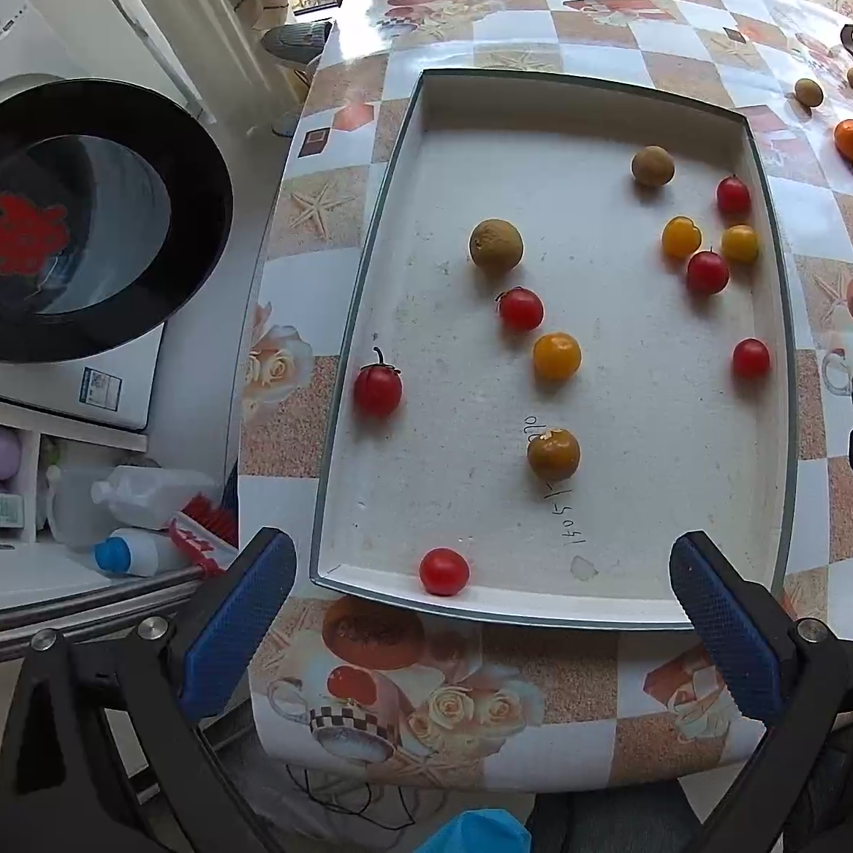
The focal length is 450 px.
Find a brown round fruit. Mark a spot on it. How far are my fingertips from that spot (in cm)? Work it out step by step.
Where the fingertips would meet: pixel (479, 519), depth ~ 13.1 cm
Brown round fruit: pixel (555, 452), depth ~ 18.8 cm
Ahead = object depth - fingertip depth = 18.8 - 13.1 = 5.7 cm
Right of the fingertips ~ 3.2 cm
Down from the fingertips ~ -1.4 cm
Total distance = sqrt(ahead**2 + right**2 + down**2) = sqrt(5.7**2 + 3.2**2 + (-1.4)**2) = 6.7 cm
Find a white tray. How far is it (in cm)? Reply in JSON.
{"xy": [680, 452], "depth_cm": 20.4}
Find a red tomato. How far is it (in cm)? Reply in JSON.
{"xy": [445, 571], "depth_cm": 18.3}
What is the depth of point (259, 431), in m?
0.22
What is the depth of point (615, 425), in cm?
20.8
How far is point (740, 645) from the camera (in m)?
0.07
